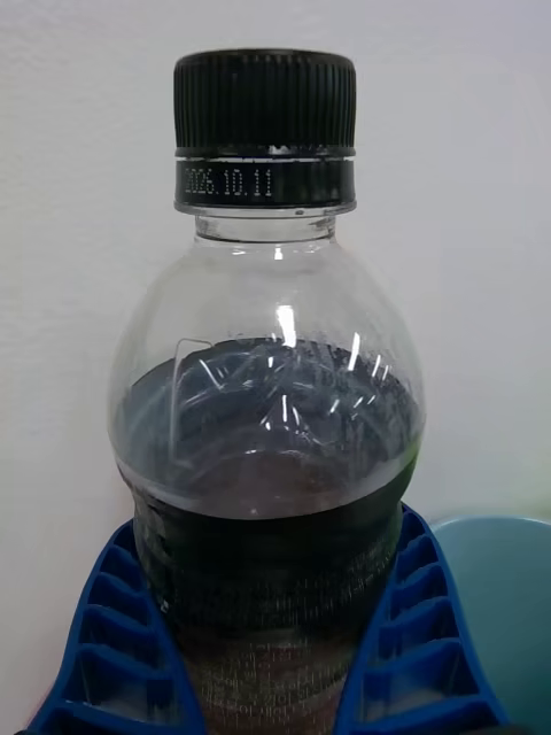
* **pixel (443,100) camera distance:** 7.7 in
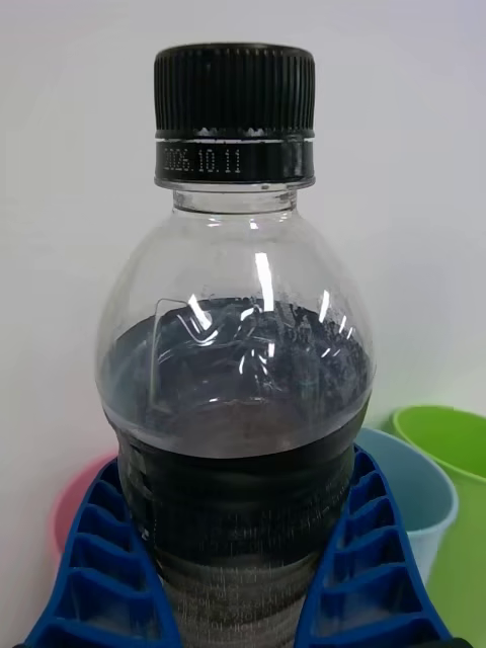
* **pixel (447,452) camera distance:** 19.3 in
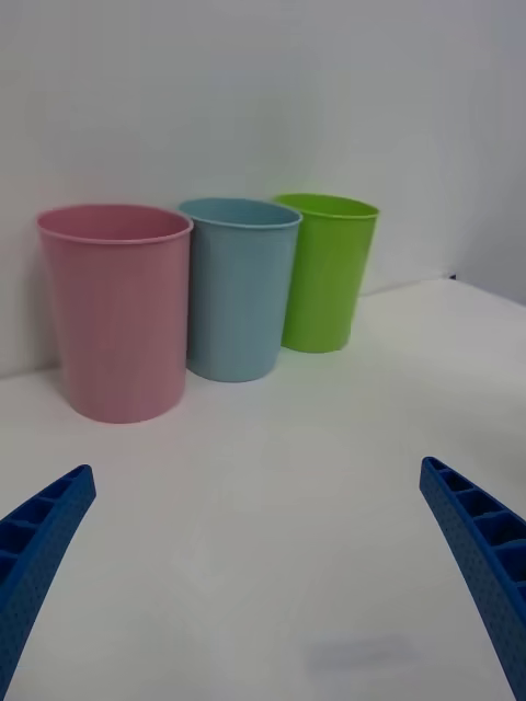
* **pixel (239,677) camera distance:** 11.6 in
